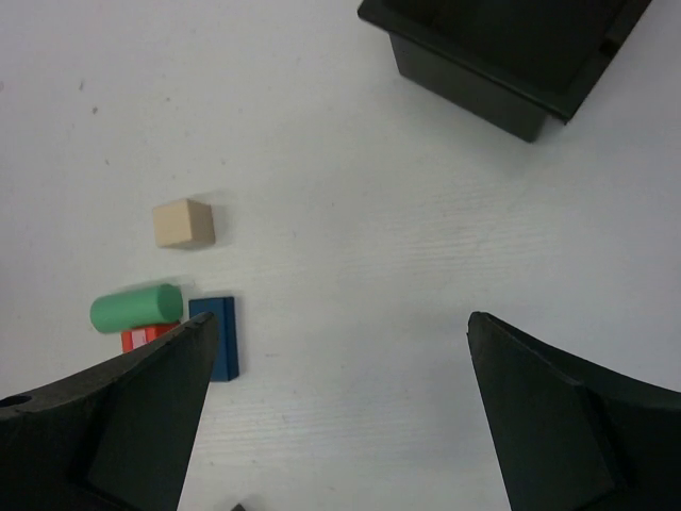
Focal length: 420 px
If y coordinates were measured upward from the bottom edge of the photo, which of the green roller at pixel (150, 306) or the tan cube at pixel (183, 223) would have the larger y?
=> The tan cube
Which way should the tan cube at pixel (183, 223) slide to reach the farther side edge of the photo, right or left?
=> Right
